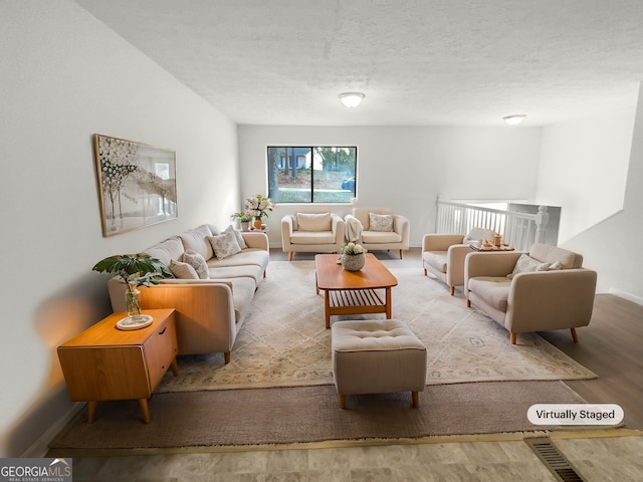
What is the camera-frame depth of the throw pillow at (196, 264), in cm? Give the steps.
Opposite edges: (184, 251), (210, 277)
Real size across the line of sight ≈ 34.7 cm
Size in the image = √((210 − 184)² + (277 − 251)²) = 37 px
Focal length ≈ 340 px
Distance from the camera = focal length × real size / size in the image = 340 × 34.7 / 37 = 318.9 cm
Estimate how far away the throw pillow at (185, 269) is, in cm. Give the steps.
Opposite edges: (168, 267), (197, 273)
Real size across the line of sight ≈ 24.9 cm
Size in the image = √((197 − 168)² + (273 − 267)²) = 30 px
Distance from the camera = focal length × real size / size in the image = 340 × 24.9 / 30 = 282.2 cm
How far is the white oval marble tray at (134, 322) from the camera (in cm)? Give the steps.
Opposite edges: (115, 325), (153, 320)
Real size across the line of sight ≈ 24.5 cm
Size in the image = √((153 − 115)² + (325 − 320)²) = 38 px
Distance from the camera = focal length × real size / size in the image = 340 × 24.5 / 38 = 219.2 cm
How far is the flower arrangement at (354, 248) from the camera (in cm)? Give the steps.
Opposite edges: (342, 251), (367, 251)
Real size across the line of sight ≈ 27.4 cm
Size in the image = 367 − 342 = 25 px
Distance from the camera = focal length × real size / size in the image = 340 × 27.4 / 25 = 372.6 cm
